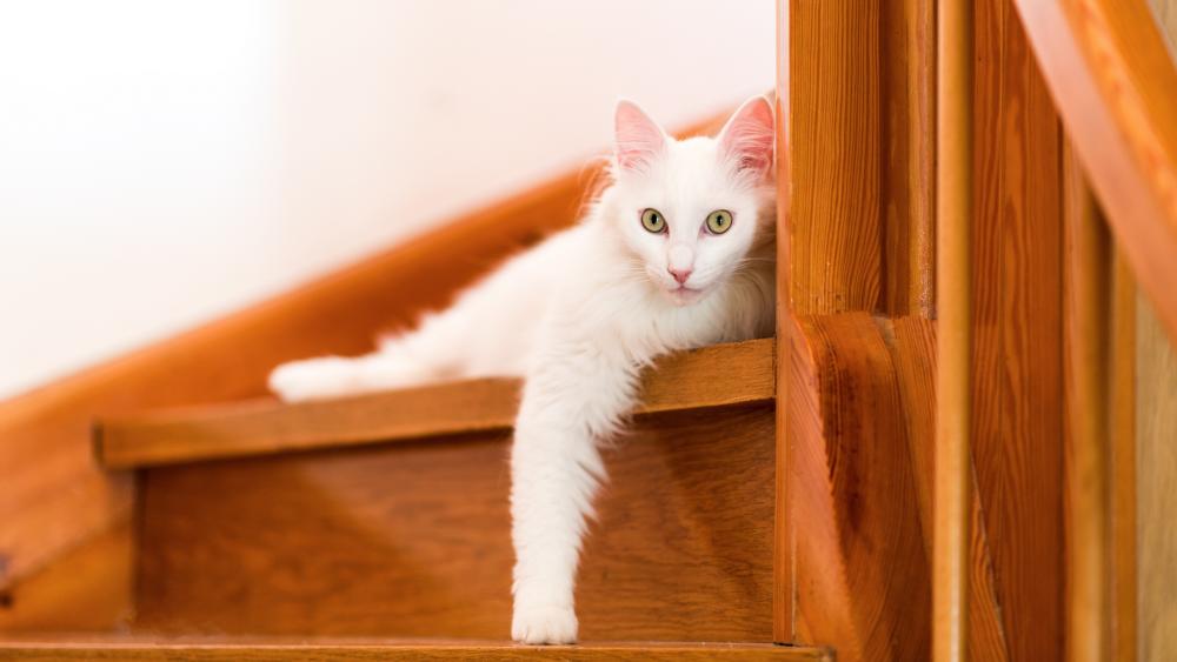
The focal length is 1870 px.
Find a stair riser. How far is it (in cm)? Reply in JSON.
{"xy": [461, 537], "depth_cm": 132.5}
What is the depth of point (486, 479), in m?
1.313
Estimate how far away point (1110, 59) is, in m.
0.833
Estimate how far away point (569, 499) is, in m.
1.171
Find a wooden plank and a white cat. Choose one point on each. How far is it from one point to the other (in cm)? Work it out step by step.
Wooden plank: pixel (416, 409), depth ≈ 134.0 cm
White cat: pixel (594, 327), depth ≈ 119.3 cm
Difference across the image ≈ 14.1 cm
Depth difference = 134.0 - 119.3 = 14.7 cm
Total distance = sqrt(difference across the image^2 + depth difference^2) = sqrt(14.1^2 + 14.7^2) = 20.4 cm
